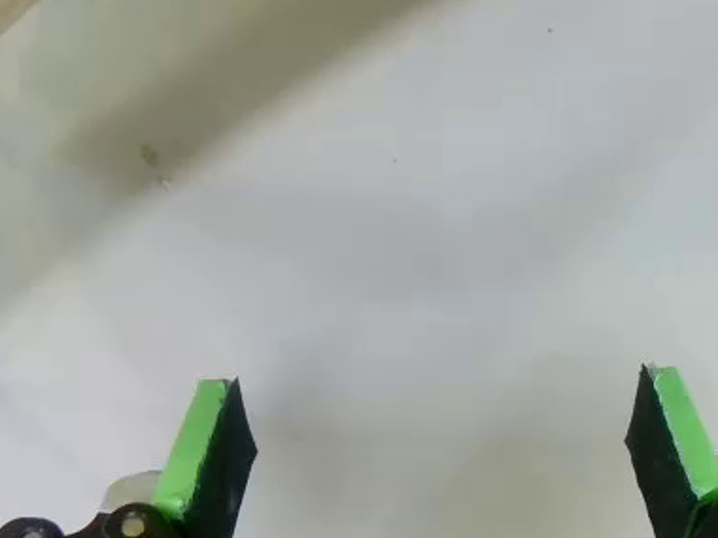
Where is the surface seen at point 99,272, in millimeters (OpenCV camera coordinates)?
(-106, 2, 265)

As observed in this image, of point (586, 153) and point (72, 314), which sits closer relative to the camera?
point (586, 153)

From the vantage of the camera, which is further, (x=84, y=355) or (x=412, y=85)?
(x=84, y=355)

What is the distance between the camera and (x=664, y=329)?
21.7 centimetres

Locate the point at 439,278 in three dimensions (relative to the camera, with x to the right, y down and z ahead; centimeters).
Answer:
(2.8, 0.3, 23.4)

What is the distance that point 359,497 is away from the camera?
0.795 ft

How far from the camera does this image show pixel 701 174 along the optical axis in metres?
0.21

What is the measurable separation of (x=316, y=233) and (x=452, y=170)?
5.3cm

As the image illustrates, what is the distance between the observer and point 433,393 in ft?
0.77

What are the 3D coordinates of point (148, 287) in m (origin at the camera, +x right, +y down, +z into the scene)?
(-0.083, 0.008, 0.260)

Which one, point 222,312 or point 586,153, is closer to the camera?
point 586,153

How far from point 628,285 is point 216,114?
16.4cm

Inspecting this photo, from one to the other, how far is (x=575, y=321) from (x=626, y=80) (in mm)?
87

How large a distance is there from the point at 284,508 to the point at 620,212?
16.5 cm

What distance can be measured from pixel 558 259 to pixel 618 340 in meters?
0.04

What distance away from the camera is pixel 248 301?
0.25 meters

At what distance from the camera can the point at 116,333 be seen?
0.865 feet

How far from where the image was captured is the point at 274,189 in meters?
0.25

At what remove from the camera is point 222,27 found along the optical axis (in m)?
0.25

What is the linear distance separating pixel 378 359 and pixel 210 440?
124mm

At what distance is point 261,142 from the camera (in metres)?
0.25
